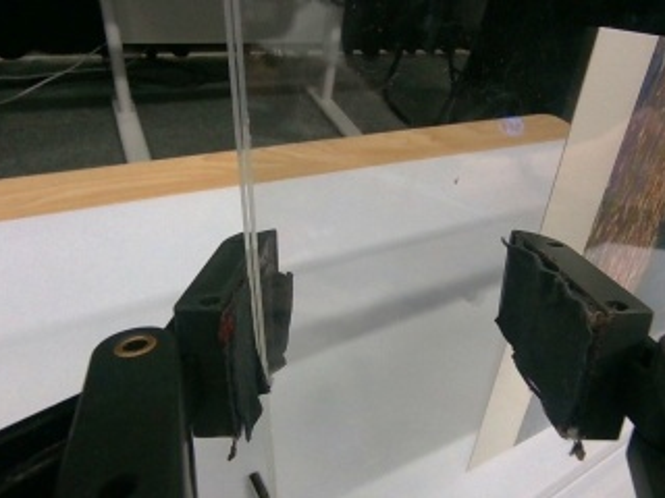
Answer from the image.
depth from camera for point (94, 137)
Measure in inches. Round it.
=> The depth is 60 in.
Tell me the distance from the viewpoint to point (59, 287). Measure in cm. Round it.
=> About 26 cm from the camera.
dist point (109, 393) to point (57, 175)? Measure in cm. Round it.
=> 36 cm
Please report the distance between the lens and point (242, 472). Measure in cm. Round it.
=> It's 20 cm away.
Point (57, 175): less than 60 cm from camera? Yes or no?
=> yes
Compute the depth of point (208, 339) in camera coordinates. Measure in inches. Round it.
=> Close to 3 in.
